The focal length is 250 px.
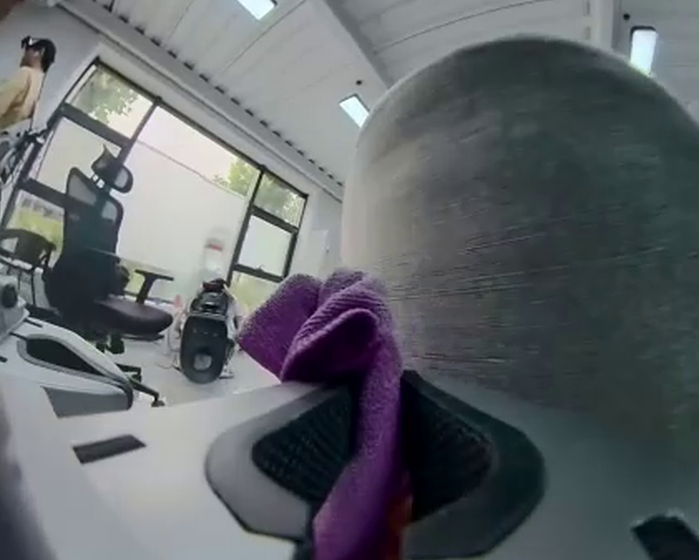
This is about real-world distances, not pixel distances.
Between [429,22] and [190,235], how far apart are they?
3.54m

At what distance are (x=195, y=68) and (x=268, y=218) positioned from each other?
2278 mm

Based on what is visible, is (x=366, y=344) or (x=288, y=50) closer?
(x=366, y=344)

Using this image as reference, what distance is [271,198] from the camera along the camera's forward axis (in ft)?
12.66

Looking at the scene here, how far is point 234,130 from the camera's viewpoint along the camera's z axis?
9.542ft

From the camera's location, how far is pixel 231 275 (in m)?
3.46

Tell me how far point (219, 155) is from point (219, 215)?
0.86m

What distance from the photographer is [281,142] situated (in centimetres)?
335.5

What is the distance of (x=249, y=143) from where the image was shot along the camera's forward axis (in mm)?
3123

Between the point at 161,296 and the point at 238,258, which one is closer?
the point at 161,296

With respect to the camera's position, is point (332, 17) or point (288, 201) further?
point (288, 201)

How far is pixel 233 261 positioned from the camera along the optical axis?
11.404 ft

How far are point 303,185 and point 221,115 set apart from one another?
5.653ft

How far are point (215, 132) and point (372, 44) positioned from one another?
2.38 metres

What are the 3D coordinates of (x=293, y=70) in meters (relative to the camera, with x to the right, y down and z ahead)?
(-0.671, -2.182, 2.138)

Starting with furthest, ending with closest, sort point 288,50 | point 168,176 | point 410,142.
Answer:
point 168,176
point 288,50
point 410,142

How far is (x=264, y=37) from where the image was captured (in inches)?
68.79

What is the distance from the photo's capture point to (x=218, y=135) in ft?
9.79

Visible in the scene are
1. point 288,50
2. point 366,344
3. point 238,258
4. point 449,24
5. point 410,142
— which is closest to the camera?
point 366,344

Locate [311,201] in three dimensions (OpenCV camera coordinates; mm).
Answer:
(-680, -1335, 4216)

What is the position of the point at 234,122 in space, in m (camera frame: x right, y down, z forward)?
(-1.561, -2.004, 2.818)

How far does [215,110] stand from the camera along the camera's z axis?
2.63 meters

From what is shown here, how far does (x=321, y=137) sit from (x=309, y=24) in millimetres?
1637
